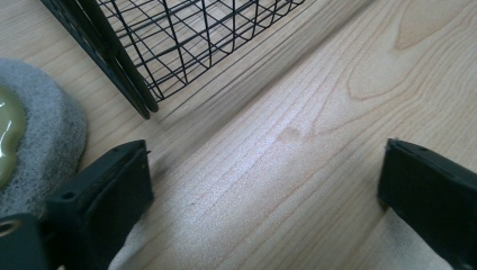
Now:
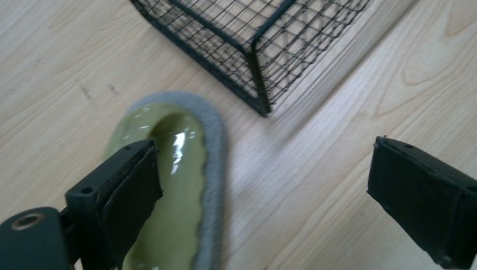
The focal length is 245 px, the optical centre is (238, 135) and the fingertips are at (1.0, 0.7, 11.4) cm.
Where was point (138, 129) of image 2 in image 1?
out of view
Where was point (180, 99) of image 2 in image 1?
[8, 70]
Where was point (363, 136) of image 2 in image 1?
[293, 162]
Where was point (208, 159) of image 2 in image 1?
[16, 175]
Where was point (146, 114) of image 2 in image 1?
out of view
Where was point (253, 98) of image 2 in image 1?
[129, 84]
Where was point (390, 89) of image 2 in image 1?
[332, 102]
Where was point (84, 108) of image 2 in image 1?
out of view
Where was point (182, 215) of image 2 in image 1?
out of view
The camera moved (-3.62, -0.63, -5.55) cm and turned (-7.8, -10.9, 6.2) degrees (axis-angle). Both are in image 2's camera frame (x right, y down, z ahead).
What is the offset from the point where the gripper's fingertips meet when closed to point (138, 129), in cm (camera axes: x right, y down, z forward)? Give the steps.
In image 1: out of view, so can't triangulate
Depth by eye: about 14.4 cm
Right of the camera = (x - centre x) * depth / focal length = (138 - 238) * 14.4 / 245 = -5.9 cm
Down from the camera = (y - centre y) * depth / focal length = (129 - 135) * 14.4 / 245 = -0.4 cm
Offset = (right, down, depth) - fingertips = (-5.9, -0.4, 14.4) - (1.0, 0.7, 11.4) = (-6.9, -1.1, 3.0) cm
If I closed now, would that point be between the fingertips? no
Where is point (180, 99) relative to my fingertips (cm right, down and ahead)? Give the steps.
In image 1: (8, 70)
Lens distortion: small
With the camera's turn undone = (8, 70) rotated by (7.8, 10.9, -6.2) degrees = (71, 66)
Shift in x = 71 - 180 = -109 px
Pixels from centre = 71 - 238 = -167 px
Depth = (focal length * move right - pixels from centre * move ahead) / shift = (245 * (-3.62) - (-167) * (-5.55)) / (-109) = (-886.9 - 926.85) / (-109) = -1813.75 / (-109) = 16.6 cm
Right of the camera = (x - centre x) * depth / focal length = (180 - 238) * 16.6 / 245 = -3.9 cm
Down from the camera = (y - centre y) * depth / focal length = (99 - 135) * 16.6 / 245 = -2.4 cm
Offset = (right, down, depth) - fingertips = (-3.9, -2.4, 16.6) - (1.0, 0.7, 11.4) = (-4.9, -3.1, 5.2) cm
If I closed now, would that point be between the fingertips? no
